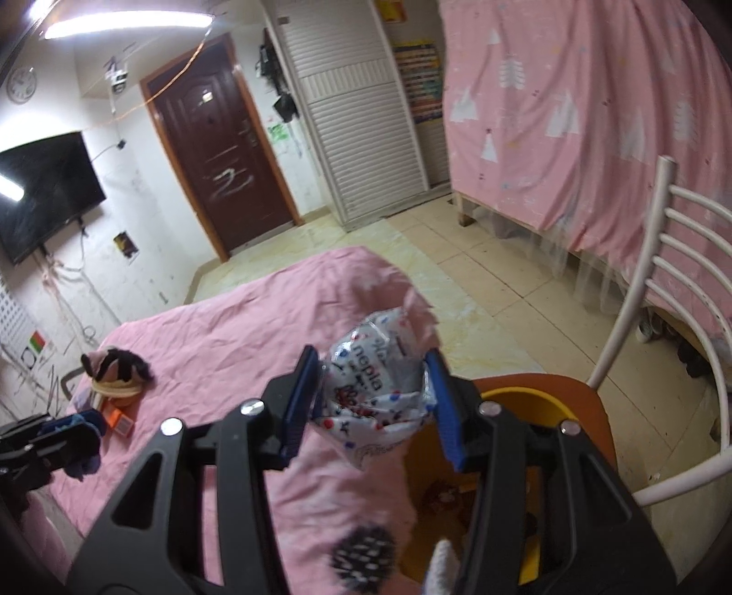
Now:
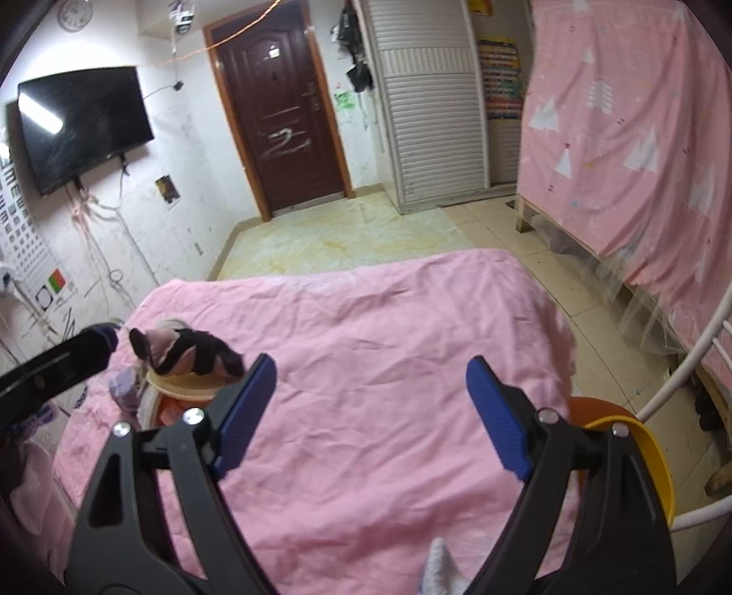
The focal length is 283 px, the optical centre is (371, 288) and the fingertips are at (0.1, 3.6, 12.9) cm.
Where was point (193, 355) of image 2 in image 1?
[117, 366]
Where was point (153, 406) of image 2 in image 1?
[98, 406]
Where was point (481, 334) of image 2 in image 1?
[288, 321]
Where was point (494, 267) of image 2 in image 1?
[330, 263]
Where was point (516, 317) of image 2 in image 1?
[323, 302]
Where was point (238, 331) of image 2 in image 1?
[154, 350]
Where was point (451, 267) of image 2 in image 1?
[293, 271]
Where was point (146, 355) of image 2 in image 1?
[90, 371]
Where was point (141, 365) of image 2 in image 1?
[92, 382]
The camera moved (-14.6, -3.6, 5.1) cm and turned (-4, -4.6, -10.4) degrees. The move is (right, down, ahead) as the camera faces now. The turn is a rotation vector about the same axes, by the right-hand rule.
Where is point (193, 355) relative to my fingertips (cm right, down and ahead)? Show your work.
Match in image 1: (117, 366)
Lens distortion: significant, but it mostly cancels in the depth
Without the rotation = (117, 366) rotated by (4, 4.6, 10.4) degrees = (150, 300)
Shift in y = 300 - 355 = -55 px
Pixels from centre = 300 - 288 = 12 px
Depth = (focal length * move down - pixels from centre * move ahead) / shift = (283 * (-3.6) - 12 * 5.1) / (-55) = (-1018.8 - 61.2) / (-55) = -1080 / (-55) = 19.6 cm
Right of the camera ~ -14.8 cm
Down from the camera ~ 5.6 cm
From the fingertips = (right, down, depth) - fingertips = (-14.8, 5.6, 19.6) - (0.1, 3.6, 12.9) = (-14.9, 2.0, 6.7) cm
Is that point where the fingertips would close? no
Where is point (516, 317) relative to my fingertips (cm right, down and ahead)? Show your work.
Match in image 1: (323, 302)
Lens distortion: too large to triangulate
Depth by eye ~ 21.4 cm
Right of the camera ~ 12.2 cm
Down from the camera ~ 2.5 cm
From the fingertips = (right, down, depth) - fingertips = (12.2, 2.5, 21.4) - (0.1, 3.6, 12.9) = (12.1, -1.1, 8.5) cm
Is that point where the fingertips would close? no
